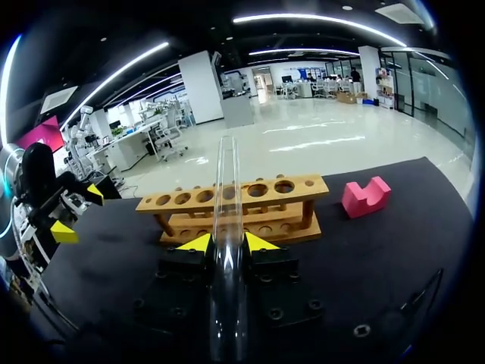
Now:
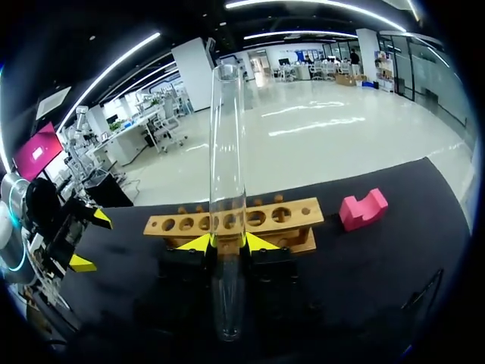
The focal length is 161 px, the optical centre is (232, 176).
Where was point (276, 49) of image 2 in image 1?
[280, 67]
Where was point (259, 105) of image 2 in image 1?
[261, 121]
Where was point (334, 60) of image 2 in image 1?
[336, 78]
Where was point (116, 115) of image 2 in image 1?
[119, 121]
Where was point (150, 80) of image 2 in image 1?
[155, 89]
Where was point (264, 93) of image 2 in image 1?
[266, 110]
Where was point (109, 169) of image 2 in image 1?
[108, 173]
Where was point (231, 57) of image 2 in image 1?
[235, 72]
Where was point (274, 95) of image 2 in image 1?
[276, 112]
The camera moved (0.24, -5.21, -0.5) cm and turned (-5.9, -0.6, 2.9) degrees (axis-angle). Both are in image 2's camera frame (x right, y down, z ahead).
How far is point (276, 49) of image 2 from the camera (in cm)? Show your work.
Same point in image 1: (280, 67)
Lens distortion: too large to triangulate
Depth by eye ≈ 478.7 cm
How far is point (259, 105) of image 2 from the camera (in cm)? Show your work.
Same point in image 1: (261, 121)
Lens distortion: too large to triangulate
Depth by eye ≈ 363.6 cm
